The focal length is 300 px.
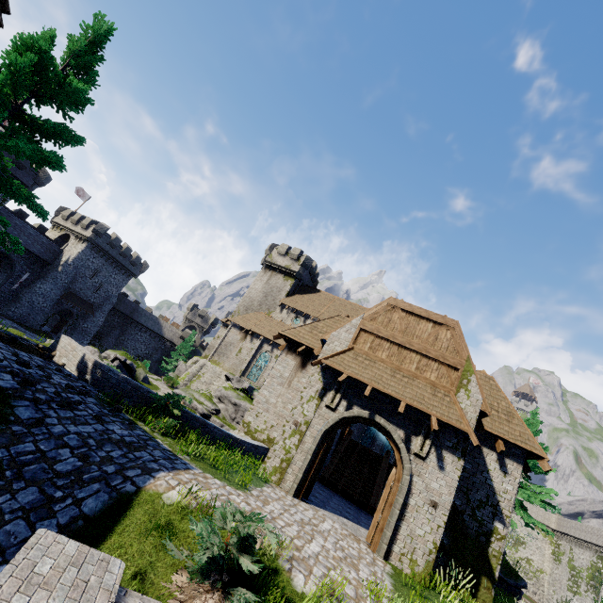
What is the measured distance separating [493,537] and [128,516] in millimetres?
13505

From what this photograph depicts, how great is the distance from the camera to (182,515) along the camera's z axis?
5.77m

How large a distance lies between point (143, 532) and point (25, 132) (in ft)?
36.2

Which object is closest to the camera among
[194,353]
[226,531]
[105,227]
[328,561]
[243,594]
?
[243,594]

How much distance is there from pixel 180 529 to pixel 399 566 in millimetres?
7949

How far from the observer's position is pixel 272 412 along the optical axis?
50.8 feet

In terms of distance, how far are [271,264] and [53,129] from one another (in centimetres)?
3682

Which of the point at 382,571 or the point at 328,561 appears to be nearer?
the point at 328,561

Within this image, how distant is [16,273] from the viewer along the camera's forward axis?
136ft

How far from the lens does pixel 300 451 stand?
11.7 meters

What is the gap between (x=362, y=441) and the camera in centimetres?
4084

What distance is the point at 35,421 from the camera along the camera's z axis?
629 cm

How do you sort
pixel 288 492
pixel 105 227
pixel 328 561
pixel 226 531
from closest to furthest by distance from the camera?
pixel 226 531 < pixel 328 561 < pixel 288 492 < pixel 105 227

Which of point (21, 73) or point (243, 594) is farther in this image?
point (21, 73)

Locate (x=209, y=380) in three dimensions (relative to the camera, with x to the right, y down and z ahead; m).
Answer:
(-10.78, 9.23, 35.38)

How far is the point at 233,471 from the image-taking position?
9.76 m

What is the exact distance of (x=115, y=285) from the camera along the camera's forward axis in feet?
168

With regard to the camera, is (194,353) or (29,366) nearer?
(29,366)

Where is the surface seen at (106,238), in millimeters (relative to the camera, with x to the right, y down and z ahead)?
(-30047, -9676, 46562)

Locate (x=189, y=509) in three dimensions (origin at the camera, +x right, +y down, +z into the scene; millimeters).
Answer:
(-2207, 4107, 5961)

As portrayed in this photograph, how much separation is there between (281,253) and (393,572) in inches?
1588

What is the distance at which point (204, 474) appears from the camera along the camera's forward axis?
7.95 m

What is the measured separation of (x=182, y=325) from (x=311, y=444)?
57.6 metres
